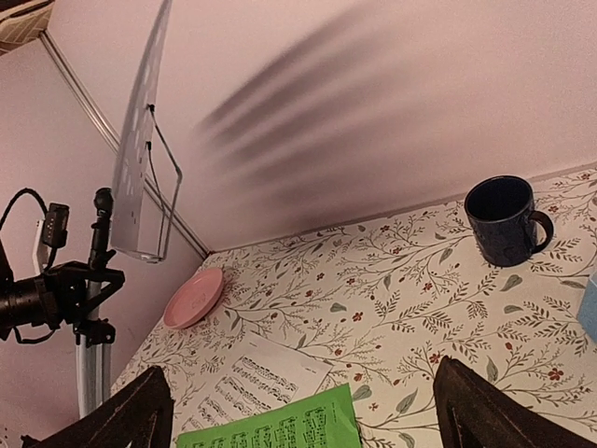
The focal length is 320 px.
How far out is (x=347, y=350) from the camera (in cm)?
39.7

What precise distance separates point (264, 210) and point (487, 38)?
0.609m

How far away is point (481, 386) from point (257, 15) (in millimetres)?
586

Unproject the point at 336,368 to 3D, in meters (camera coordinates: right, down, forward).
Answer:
(0.047, 0.189, 0.383)

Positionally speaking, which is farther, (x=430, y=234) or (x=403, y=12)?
(x=430, y=234)

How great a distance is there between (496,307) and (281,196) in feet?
1.709

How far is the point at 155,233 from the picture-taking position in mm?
925

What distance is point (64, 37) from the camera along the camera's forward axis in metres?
0.665

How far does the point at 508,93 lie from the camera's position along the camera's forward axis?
1.273 ft

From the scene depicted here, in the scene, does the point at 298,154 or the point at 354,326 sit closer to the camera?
the point at 354,326

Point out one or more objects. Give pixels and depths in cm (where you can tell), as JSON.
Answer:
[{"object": "metronome", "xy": [590, 303]}, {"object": "pink plate", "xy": [193, 299], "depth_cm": 77.3}]

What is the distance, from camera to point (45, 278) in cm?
27.6

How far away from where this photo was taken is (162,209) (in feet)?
3.100

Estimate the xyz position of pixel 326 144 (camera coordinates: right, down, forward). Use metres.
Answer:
(0.049, -0.149, 0.593)

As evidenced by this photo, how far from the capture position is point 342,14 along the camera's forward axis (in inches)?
16.60

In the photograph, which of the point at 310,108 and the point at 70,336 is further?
the point at 70,336

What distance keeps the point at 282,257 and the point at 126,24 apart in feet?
2.202

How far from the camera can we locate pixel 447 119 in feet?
1.523
